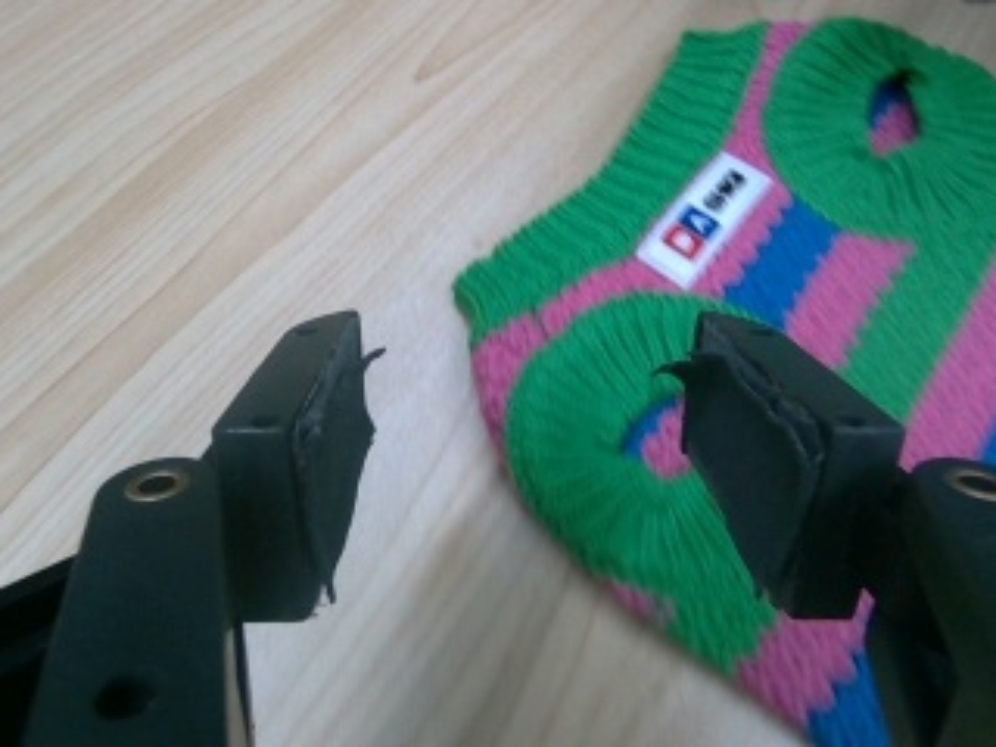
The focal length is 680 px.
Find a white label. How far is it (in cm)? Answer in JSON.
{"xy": [680, 250], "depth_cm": 15.7}
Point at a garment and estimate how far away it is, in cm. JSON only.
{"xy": [932, 247], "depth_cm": 15.3}
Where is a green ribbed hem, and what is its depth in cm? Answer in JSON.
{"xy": [586, 231], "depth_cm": 16.1}
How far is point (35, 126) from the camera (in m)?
0.191
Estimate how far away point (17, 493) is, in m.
0.144
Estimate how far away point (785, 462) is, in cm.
7.7
